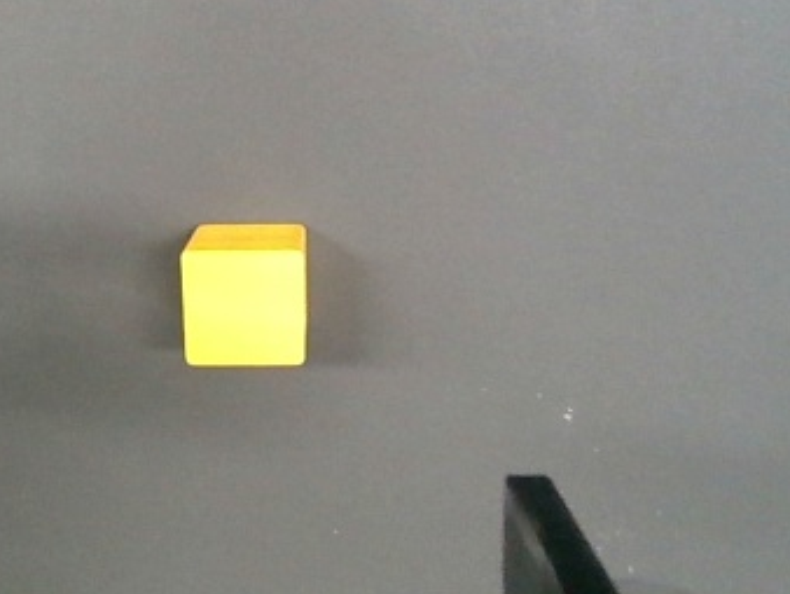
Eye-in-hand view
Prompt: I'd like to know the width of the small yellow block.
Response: 0.050 m

